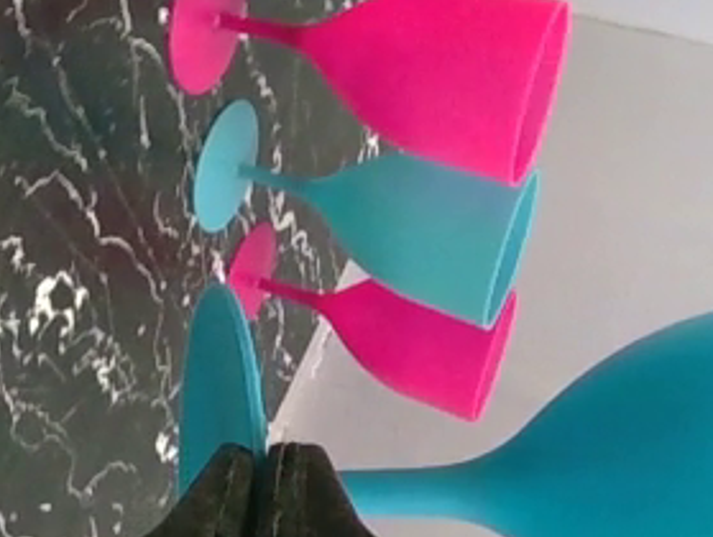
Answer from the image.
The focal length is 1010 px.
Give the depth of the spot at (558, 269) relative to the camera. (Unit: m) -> Approximately 0.887 m.
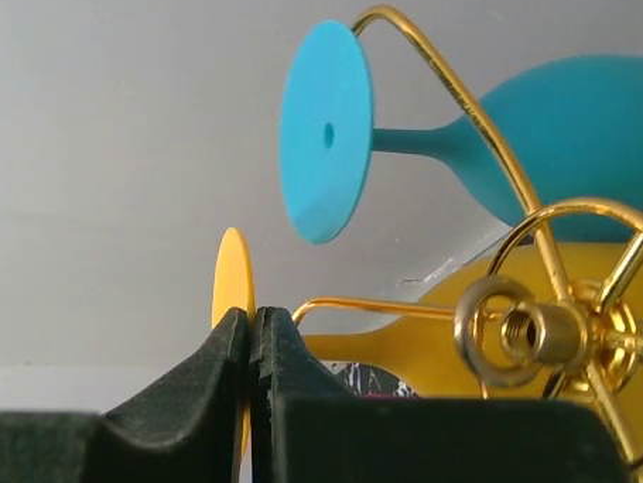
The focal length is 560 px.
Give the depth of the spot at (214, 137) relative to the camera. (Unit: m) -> Approximately 0.471 m.
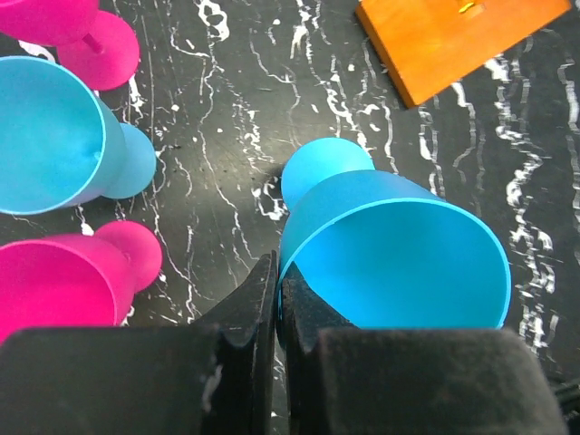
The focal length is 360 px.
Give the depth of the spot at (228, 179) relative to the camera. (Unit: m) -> Approximately 0.368 m.
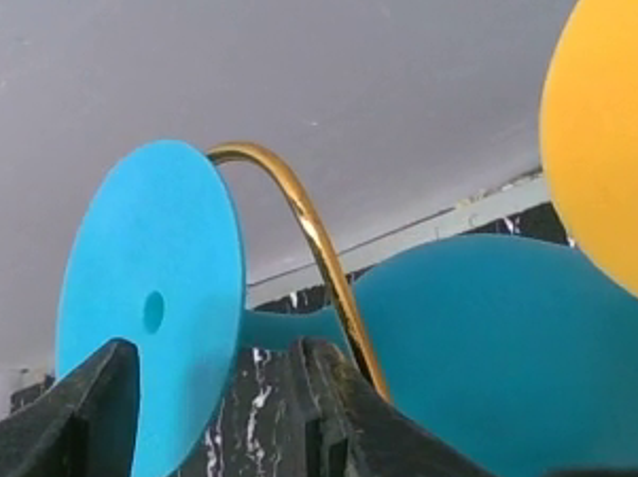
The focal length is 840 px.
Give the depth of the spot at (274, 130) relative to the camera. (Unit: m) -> Approximately 0.496 m.
